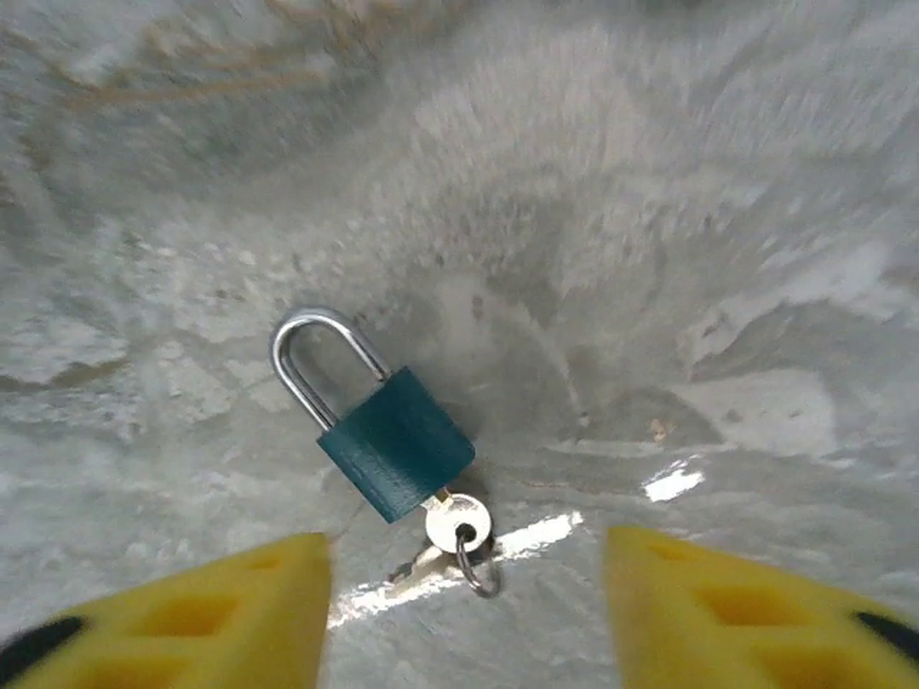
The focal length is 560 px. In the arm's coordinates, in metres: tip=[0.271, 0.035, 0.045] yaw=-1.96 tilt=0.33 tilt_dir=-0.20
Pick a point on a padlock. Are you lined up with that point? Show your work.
Padlock: pixel (397, 444)
Spot straight below the gripper: (477, 482)
Error right in the image ≈ -0.017 m
Error up in the image ≈ 0.012 m
Image right, in the arm's axes = (cos(yaw), sin(yaw)) = (cos(-1.96), sin(-1.96)) = (-0.379, -0.925)
Image up, in the arm's axes = (-sin(yaw), cos(yaw)) = (0.925, -0.379)
Move = error right * image right + error up * image up = -0.017 * (-0.379, -0.925) + 0.012 * (0.925, -0.379) = (0.018, 0.011) m
Target = tip + move = (0.271, 0.035) + (0.018, 0.011) = (0.289, 0.046) m
Length of the move = sqrt(0.018^2 + 0.011^2) = 0.021 m
Lined up (within 0.02 m)? 0.021 >= 0.02, so no
